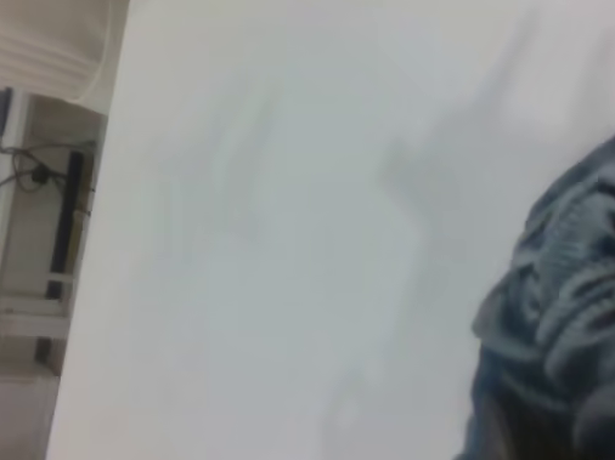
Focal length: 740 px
What's the range from the camera to the surface at 23,109?
A) 1621 mm
B) 182 mm
C) 782 mm
D) 377 mm

A

Find the distance between the surface at 171,57 and the camera.
A) 635 mm
B) 388 mm

A

Which of these is closer to the viewer: the surface at 170,245 or the surface at 492,86?
A) the surface at 492,86
B) the surface at 170,245

A

Can you measure the surface at 243,138 to the surface at 23,109?
A) 682 mm
B) 365 mm
C) 1274 mm

C

Between the surface at 175,419 and the surface at 393,271, which is nearer the lens?
A) the surface at 393,271
B) the surface at 175,419

A

How far back from the lens is the surface at 243,138?
A) 231 mm
B) 342 mm
C) 506 mm
D) 749 mm

C

Find the real distance, not the image one, between the surface at 170,245 and the surface at 492,86.
A) 35 mm
B) 151 mm
C) 73 mm
D) 313 mm

D

Distance from the surface at 171,57 to the surface at 175,419?
A) 468 mm
B) 203 mm
C) 308 mm
D) 134 mm

C

